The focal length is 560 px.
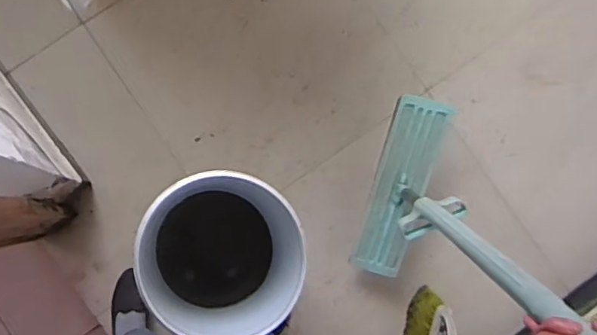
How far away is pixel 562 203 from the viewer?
1401mm

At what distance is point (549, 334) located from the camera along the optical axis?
21.70 inches

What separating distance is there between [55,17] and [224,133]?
0.496 meters

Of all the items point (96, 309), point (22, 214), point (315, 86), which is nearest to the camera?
point (22, 214)

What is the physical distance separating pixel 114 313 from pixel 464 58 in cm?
101.5

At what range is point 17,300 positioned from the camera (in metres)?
1.234

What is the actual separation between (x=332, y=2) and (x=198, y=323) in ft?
2.651

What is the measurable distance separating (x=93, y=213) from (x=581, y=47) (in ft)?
4.045

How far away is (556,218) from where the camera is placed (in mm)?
1405

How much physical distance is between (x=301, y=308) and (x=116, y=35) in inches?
30.18

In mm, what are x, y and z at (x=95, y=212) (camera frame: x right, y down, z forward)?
(-477, 106, 1244)

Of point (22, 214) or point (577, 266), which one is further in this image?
point (577, 266)

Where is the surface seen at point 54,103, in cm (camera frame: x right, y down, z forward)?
(-55.8, -14.7, 120.3)

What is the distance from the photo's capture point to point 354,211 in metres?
1.344

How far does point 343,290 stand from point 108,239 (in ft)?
1.818

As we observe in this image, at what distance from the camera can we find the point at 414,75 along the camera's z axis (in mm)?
1399

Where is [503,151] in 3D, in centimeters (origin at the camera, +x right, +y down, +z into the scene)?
(46.2, -3.5, 141.4)

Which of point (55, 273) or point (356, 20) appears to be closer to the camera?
point (55, 273)

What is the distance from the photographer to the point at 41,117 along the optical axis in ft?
3.854

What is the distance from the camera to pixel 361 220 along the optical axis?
4.390 ft

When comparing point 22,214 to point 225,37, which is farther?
point 225,37

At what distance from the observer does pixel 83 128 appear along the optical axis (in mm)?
1216

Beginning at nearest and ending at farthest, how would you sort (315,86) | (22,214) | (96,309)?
1. (22,214)
2. (96,309)
3. (315,86)
